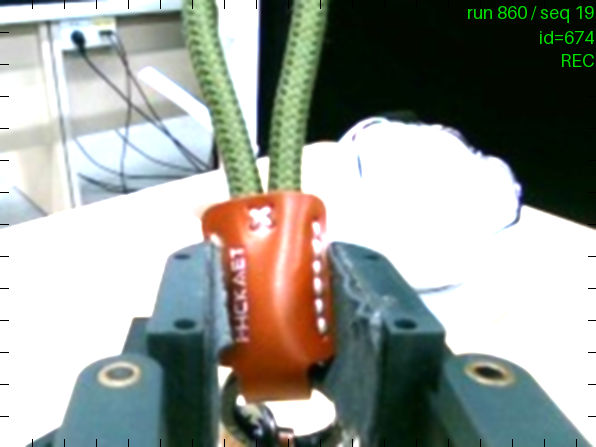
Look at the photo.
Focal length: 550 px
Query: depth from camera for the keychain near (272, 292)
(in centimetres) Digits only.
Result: 9
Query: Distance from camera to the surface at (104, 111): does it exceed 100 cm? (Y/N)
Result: Y
